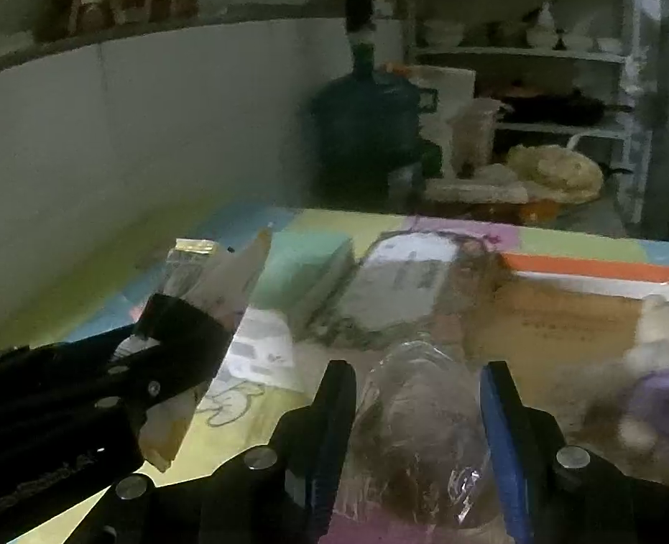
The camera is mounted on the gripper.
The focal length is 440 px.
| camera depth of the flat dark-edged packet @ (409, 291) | 25 cm |
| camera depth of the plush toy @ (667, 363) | 16 cm |
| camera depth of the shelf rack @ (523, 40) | 163 cm |
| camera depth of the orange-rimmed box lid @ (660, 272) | 27 cm |
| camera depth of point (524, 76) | 184 cm |
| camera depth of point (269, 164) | 93 cm |
